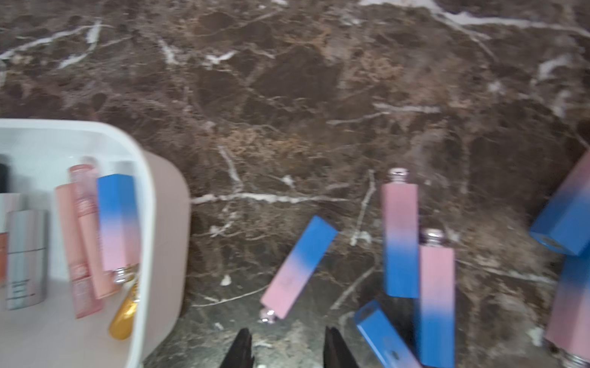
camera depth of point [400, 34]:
0.20 meters
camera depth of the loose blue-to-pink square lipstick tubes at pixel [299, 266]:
0.18 meters
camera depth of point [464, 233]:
0.19 meters
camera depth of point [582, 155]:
0.18 meters
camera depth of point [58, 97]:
0.23 meters
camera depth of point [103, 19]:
0.23 meters
